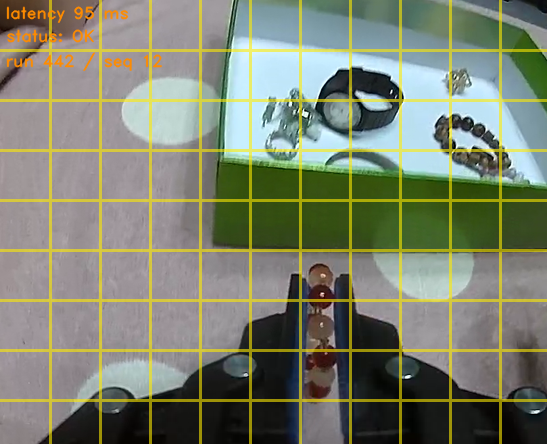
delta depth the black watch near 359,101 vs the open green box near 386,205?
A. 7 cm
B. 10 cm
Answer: A
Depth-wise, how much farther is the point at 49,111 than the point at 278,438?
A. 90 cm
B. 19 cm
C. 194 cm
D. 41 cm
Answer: B
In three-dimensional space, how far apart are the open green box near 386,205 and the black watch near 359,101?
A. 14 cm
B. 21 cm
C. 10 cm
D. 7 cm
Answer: C
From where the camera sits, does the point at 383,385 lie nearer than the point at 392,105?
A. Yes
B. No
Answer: A
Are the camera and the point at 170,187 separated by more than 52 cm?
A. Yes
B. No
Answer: B
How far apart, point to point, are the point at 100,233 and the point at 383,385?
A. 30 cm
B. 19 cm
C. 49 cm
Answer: B
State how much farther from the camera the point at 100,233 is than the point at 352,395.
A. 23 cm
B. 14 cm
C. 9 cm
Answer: B
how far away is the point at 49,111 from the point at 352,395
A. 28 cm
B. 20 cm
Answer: A
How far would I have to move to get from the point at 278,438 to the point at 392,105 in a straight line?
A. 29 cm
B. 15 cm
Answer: A
